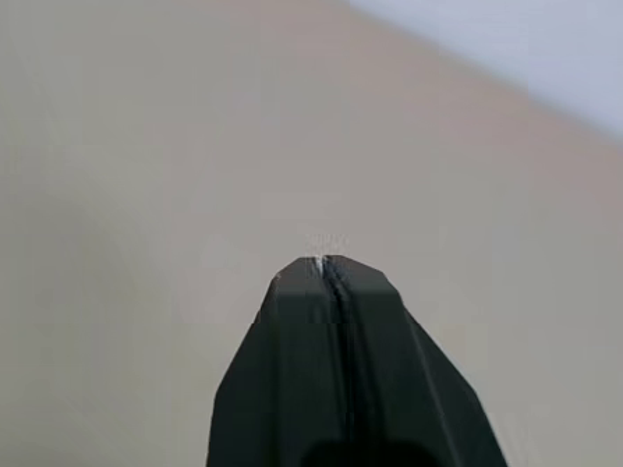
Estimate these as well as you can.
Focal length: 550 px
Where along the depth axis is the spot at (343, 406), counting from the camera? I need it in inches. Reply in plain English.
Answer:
About 2.5 in.
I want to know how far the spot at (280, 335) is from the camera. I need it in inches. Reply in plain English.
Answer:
Roughly 2.8 in.
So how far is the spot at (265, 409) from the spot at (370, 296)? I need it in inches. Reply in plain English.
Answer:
About 0.9 in apart.
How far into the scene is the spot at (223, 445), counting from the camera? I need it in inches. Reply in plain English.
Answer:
Approximately 2.4 in.
